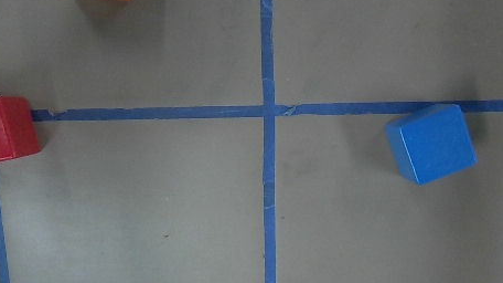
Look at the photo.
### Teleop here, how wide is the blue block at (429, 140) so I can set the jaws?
5.8 cm

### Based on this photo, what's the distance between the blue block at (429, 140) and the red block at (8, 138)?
32.3 cm

